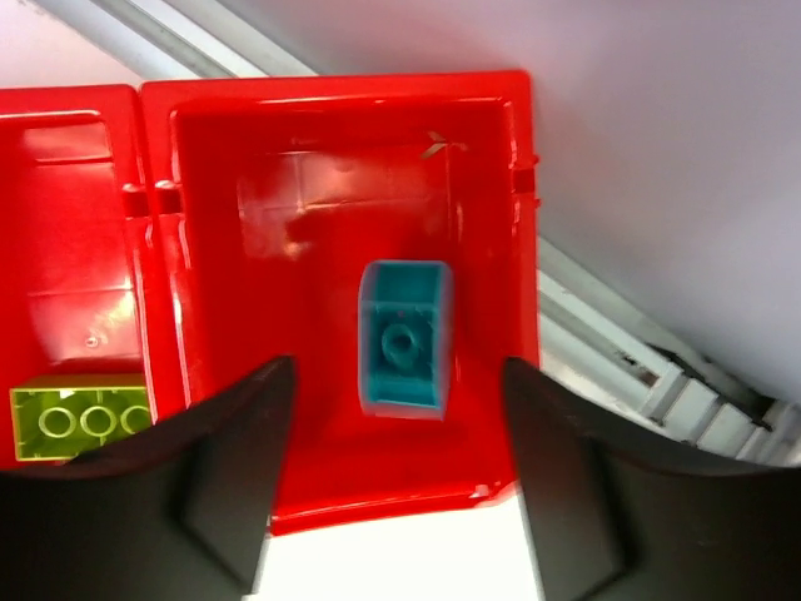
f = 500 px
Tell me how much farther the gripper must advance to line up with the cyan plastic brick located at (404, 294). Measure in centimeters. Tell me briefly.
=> 4.7 centimetres forward.
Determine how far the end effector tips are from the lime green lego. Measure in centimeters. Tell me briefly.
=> About 14.8 centimetres.
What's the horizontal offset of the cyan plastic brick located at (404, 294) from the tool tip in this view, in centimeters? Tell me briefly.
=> 0.3 centimetres to the right or so.
